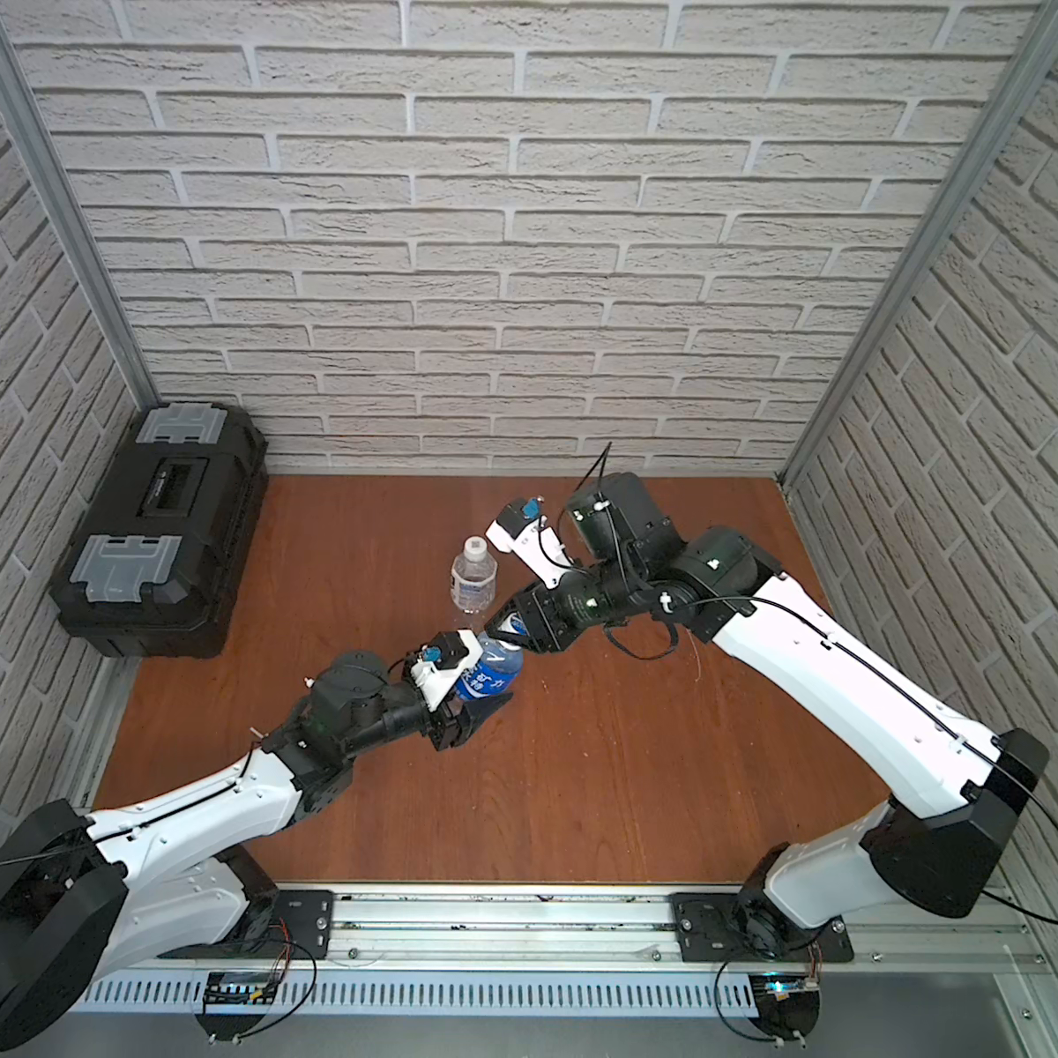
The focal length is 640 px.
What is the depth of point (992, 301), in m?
0.806
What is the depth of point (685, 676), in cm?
97.4
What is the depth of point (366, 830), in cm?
82.8
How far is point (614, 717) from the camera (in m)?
0.926
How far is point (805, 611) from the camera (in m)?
0.472
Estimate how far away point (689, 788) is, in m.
0.870
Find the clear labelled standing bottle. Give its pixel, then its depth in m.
(474, 579), 0.871 m
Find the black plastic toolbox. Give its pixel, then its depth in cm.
(155, 564), 87.0 cm
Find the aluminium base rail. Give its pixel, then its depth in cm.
(454, 949), 74.0 cm
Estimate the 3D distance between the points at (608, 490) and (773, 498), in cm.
83.6
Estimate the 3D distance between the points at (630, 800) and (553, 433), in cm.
65.2
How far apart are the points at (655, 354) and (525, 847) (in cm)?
78.8
